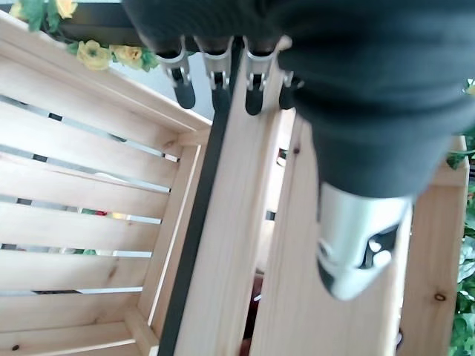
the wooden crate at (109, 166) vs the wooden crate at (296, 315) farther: The wooden crate at (109, 166).
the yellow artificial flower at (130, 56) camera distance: 25.9 cm.
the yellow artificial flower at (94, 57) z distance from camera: 26.9 cm.
